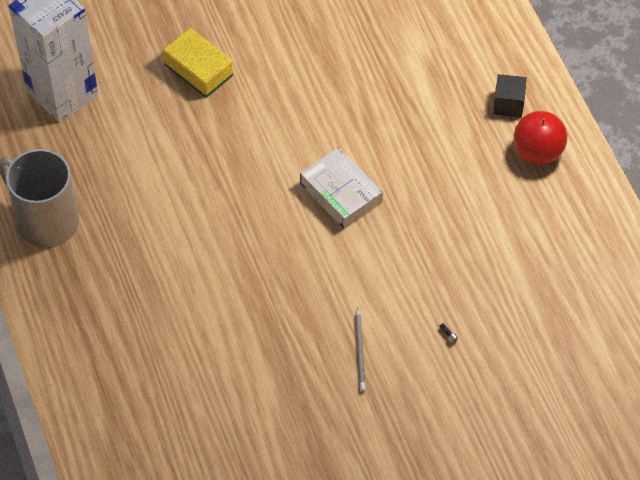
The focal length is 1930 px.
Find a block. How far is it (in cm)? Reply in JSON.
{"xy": [509, 95], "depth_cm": 269.1}
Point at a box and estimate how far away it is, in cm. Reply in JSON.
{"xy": [341, 187], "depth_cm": 262.6}
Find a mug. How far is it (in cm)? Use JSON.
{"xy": [38, 185], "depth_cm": 261.9}
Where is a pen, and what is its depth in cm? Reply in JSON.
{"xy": [360, 352], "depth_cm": 251.8}
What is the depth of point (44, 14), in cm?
256.3
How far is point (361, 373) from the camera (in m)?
2.50
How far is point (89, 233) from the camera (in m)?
2.62
